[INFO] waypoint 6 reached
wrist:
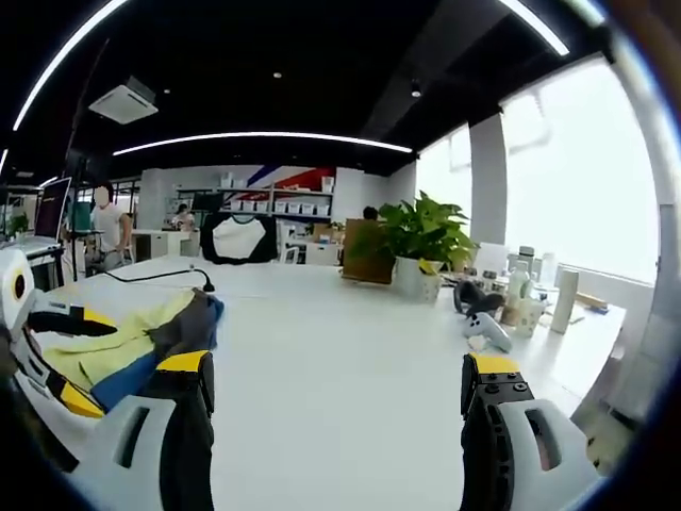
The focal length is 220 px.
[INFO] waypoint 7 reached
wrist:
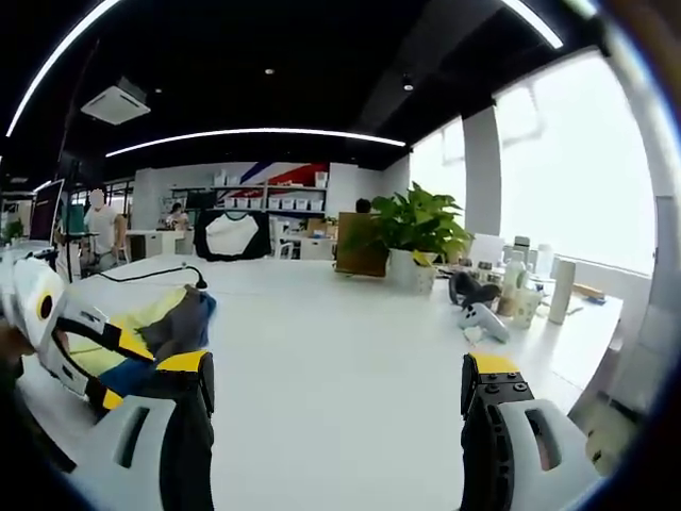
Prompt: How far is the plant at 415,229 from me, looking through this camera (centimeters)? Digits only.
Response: 67.3

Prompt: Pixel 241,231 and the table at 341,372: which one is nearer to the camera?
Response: table at 341,372

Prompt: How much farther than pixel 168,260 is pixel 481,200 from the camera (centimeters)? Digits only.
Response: 128.8

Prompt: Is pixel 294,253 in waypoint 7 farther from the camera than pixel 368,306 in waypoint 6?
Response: yes

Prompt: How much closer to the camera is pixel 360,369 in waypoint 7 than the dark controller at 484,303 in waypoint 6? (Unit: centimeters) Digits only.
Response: 18.4

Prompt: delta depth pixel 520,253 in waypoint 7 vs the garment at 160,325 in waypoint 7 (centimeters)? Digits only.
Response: 16.4

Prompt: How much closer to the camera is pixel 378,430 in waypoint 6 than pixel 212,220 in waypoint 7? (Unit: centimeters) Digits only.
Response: 99.3

